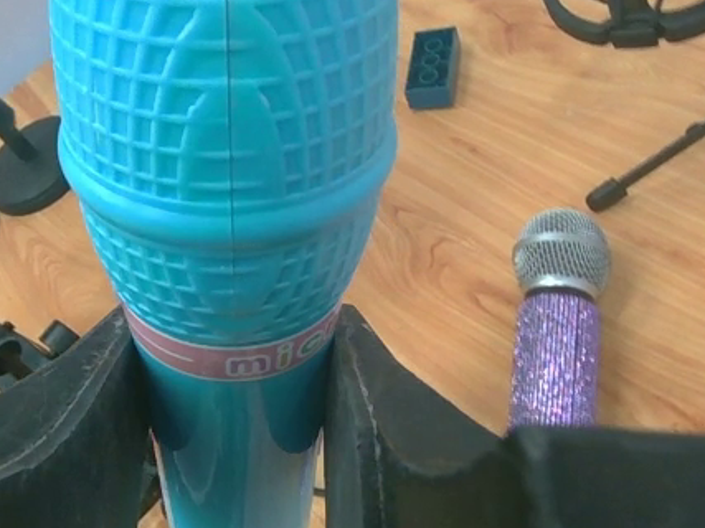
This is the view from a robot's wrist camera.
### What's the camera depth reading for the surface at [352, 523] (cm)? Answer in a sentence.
The surface at [352, 523] lies at roughly 9 cm from the camera.

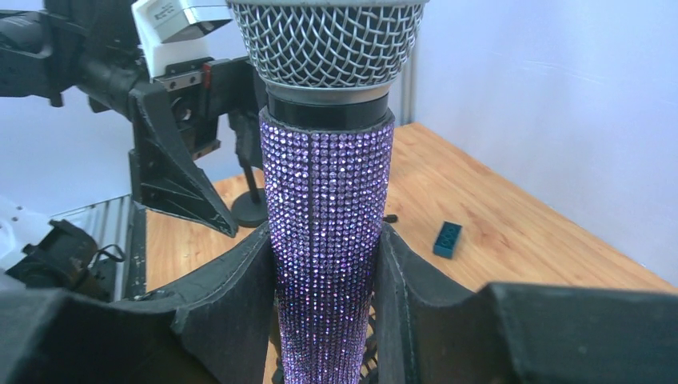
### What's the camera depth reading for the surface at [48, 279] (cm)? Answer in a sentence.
The surface at [48, 279] lies at roughly 43 cm from the camera.

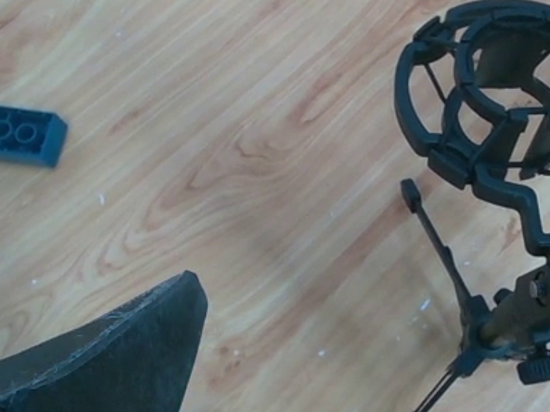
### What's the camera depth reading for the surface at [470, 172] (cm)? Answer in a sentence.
The surface at [470, 172] lies at roughly 21 cm from the camera.

